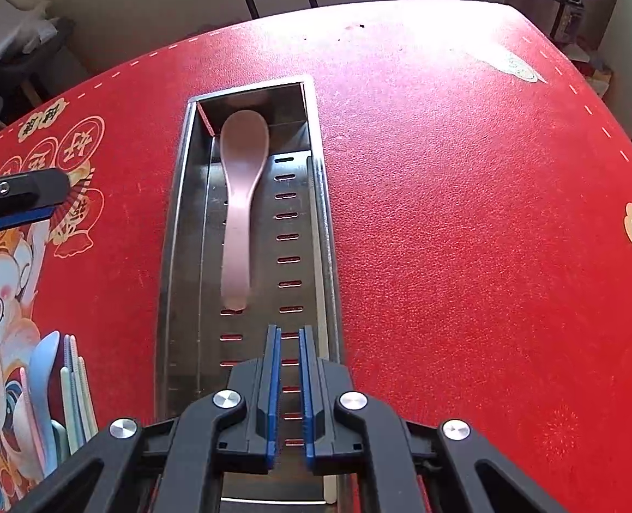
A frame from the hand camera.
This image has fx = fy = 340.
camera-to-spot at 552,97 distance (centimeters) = 25.8
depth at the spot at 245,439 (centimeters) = 7.1
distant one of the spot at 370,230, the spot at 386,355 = spot at 370,230
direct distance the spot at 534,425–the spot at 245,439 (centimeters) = 19.0
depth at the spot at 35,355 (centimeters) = 17.6
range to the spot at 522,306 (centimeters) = 19.0
